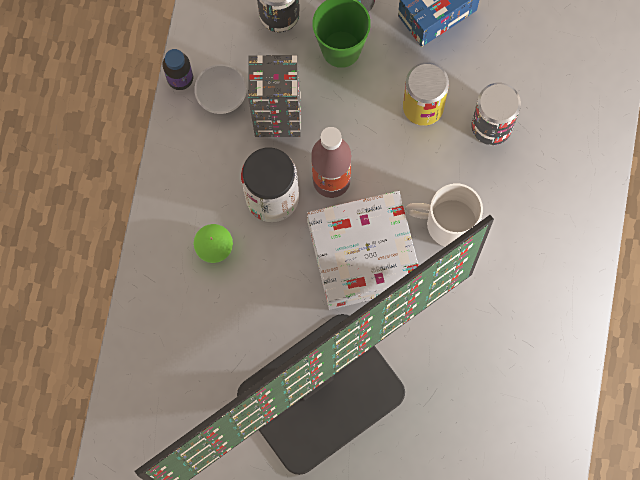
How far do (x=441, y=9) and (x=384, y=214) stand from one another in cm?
34.4

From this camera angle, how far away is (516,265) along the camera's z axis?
2458 millimetres

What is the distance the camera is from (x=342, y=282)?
238.5 cm

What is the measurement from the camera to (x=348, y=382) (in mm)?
2409

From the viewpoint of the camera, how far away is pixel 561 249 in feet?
8.082

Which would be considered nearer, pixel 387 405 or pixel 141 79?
pixel 387 405

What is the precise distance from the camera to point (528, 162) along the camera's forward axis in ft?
8.191

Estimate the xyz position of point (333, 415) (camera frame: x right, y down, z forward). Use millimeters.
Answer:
(21, 268, 2397)

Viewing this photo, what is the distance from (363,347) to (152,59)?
4.533 feet

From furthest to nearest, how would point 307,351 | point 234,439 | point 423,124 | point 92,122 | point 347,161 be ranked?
point 92,122
point 423,124
point 347,161
point 234,439
point 307,351

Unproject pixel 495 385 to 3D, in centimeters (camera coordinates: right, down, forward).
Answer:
(27.0, 22.3, 241.5)

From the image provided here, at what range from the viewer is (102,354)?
95.78 inches

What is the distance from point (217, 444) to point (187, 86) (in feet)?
2.176

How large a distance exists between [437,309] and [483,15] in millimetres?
493

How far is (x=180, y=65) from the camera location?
244.6cm

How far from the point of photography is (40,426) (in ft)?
10.651

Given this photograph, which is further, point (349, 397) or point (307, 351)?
point (349, 397)
